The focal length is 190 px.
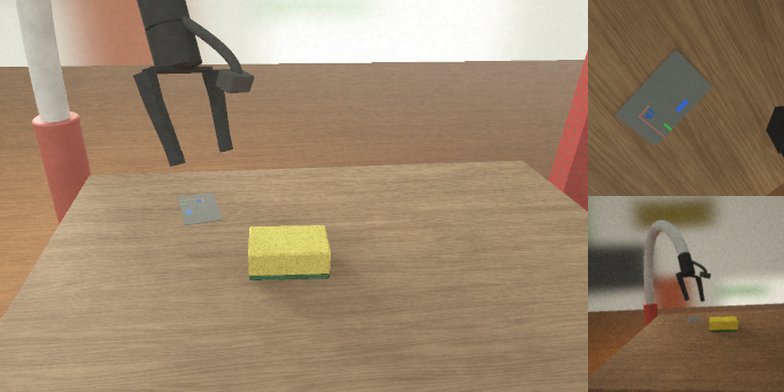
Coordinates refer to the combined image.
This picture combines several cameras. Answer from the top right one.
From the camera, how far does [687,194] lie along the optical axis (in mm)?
223

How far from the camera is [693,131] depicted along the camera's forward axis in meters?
0.203

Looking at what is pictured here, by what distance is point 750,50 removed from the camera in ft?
0.641

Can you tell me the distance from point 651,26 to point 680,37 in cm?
2.8

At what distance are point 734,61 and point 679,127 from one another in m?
0.089

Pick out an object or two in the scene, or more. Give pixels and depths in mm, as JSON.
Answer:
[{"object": "card", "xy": [664, 99], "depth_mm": 184}]

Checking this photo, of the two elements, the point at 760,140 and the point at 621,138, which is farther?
the point at 760,140

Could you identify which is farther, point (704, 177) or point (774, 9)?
point (704, 177)

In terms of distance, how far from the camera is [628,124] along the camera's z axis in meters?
0.182

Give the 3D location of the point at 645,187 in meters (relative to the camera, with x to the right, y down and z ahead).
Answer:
(-0.045, 0.100, 0.206)

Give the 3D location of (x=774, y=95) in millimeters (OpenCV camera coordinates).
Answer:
(101, -3, 217)

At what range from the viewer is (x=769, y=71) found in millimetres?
208

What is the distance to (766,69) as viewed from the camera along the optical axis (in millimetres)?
206

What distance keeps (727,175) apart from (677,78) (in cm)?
13.7

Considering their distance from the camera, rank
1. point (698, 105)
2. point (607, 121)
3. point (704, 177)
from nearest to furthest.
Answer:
point (607, 121) → point (698, 105) → point (704, 177)

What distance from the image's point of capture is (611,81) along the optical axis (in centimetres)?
16.8

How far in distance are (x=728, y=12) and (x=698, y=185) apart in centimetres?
19.1

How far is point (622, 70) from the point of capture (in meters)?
0.168
